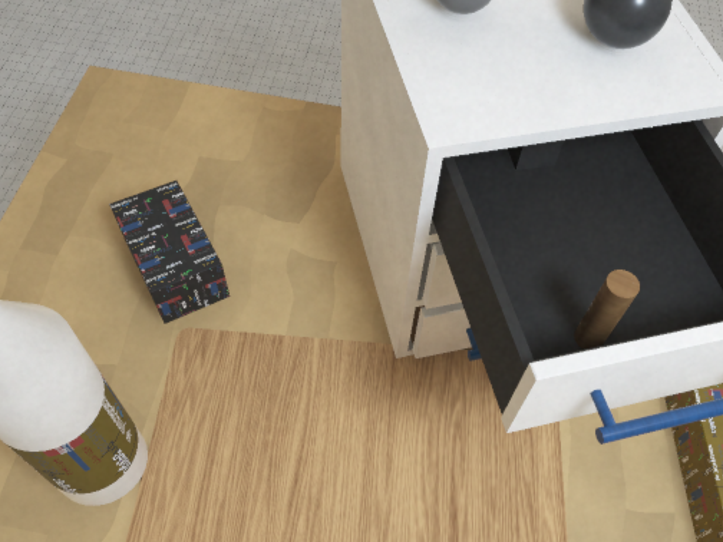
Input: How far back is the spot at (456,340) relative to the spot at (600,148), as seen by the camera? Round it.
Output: ~0.10 metres.
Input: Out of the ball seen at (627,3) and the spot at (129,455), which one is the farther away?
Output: The spot at (129,455).
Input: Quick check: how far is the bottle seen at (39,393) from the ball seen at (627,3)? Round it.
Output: ~0.51 metres.
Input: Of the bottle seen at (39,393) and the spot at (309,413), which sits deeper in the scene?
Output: The spot at (309,413).
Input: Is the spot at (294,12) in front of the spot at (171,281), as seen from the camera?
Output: No.
